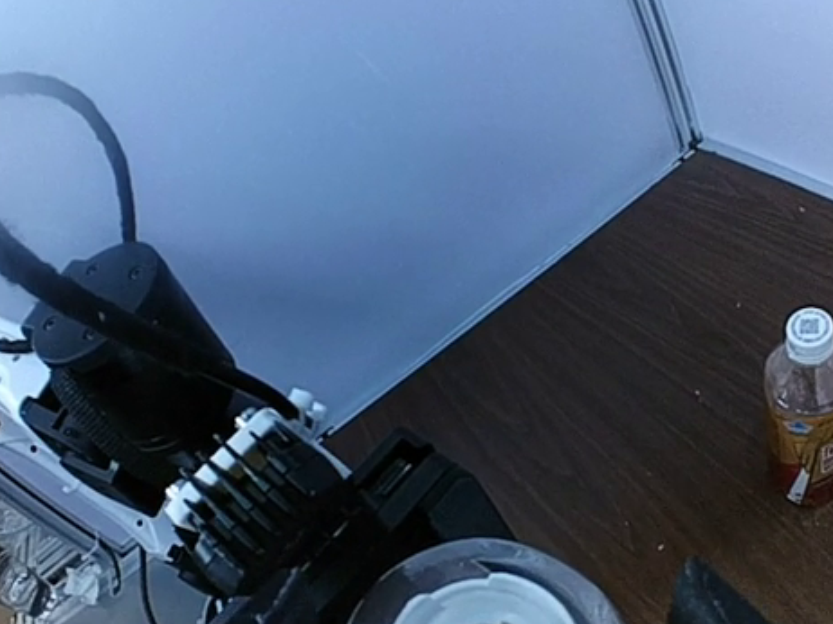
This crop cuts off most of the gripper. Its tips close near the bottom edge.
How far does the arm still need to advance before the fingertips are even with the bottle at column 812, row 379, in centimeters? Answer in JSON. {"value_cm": 21.4}
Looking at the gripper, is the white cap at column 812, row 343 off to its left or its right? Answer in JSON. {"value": "right"}
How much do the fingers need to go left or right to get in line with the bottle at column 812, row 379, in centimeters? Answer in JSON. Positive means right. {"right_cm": 19.5}
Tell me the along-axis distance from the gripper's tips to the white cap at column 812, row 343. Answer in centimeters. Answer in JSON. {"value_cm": 21.1}
